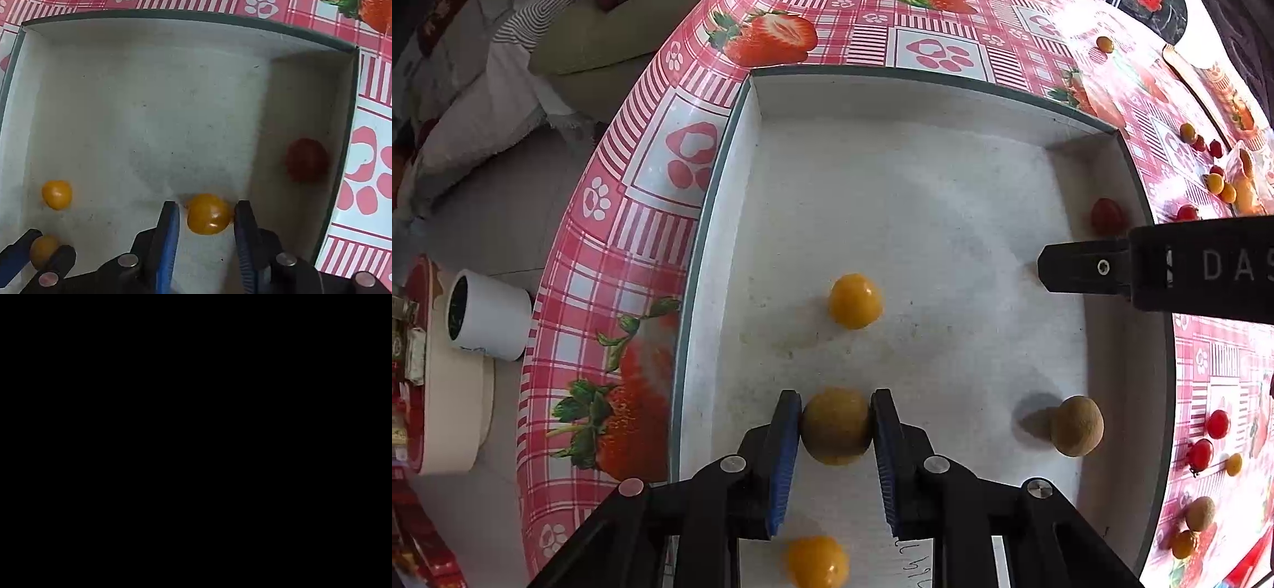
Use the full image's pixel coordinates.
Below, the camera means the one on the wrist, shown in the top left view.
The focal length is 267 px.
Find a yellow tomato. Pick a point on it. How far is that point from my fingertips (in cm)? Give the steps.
Where the fingertips would meet: at (207, 216), depth ≈ 12.9 cm
Yellow tomato: at (208, 213), depth ≈ 11.6 cm
Forward = object depth - fingertip depth = 11.6 - 12.9 = -1.3 cm
Right of the fingertips ≈ 0.1 cm
Down from the fingertips ≈ -0.5 cm
Straight-line distance = sqrt(forward^2 + right^2 + down^2) = sqrt((-1.3)^2 + 0.1^2 + (-0.5)^2) = 1.4 cm
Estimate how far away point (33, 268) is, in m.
0.173
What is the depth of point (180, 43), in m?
0.140
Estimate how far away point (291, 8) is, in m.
0.133
